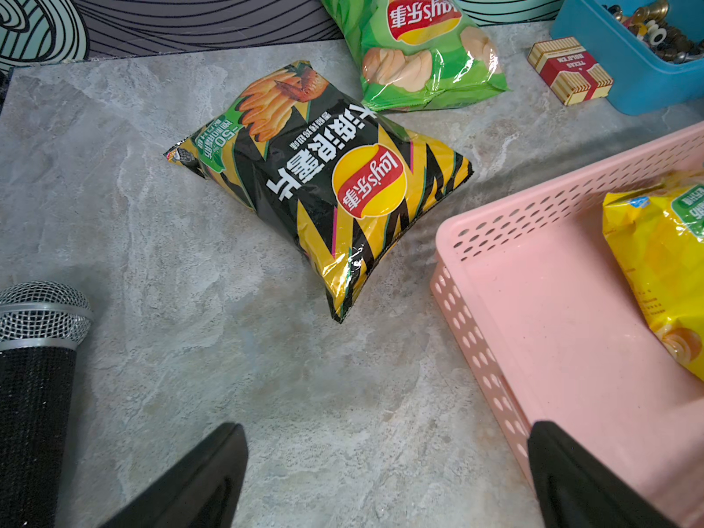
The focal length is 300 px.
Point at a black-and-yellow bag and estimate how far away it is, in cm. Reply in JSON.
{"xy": [337, 177], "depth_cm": 22.2}
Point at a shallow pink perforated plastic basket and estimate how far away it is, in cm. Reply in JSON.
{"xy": [569, 361], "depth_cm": 24.5}
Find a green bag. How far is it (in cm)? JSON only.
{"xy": [425, 53], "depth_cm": 29.1}
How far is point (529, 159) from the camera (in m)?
0.335
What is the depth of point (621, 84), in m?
0.369
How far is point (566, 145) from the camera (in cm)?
34.9
